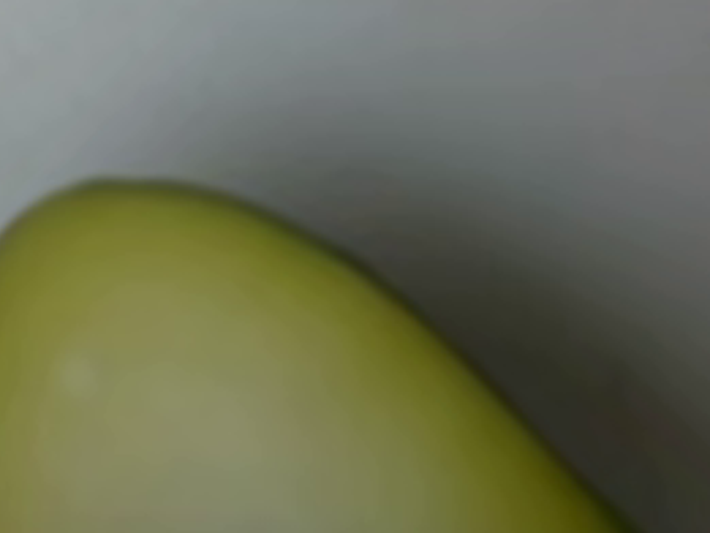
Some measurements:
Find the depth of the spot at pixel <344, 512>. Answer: Looks like 8.9 centimetres.
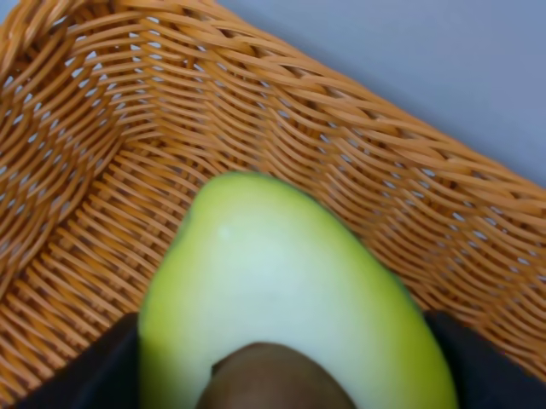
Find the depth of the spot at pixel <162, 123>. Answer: Looks like 20.7 centimetres.
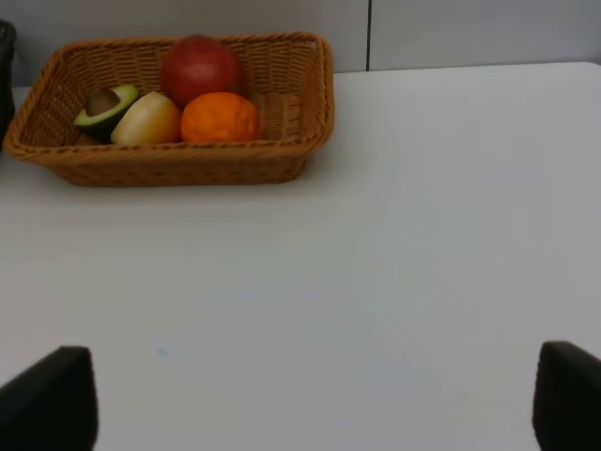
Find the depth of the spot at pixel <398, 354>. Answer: Looks like 40.2 centimetres.
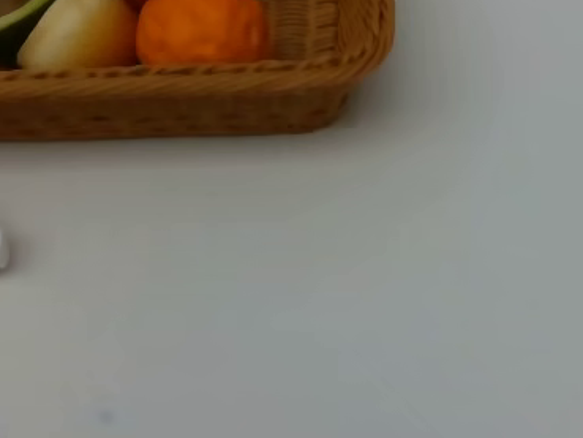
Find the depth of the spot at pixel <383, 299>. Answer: Looks like 44.9 centimetres.
